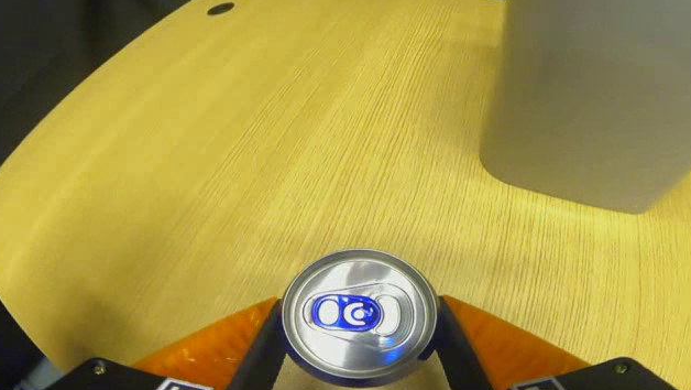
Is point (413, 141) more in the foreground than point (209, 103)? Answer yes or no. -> Yes.
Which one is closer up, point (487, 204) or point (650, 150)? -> point (650, 150)
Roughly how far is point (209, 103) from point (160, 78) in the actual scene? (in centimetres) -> 12.5
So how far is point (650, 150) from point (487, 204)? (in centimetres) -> 13.1
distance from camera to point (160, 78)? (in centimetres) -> 39.4
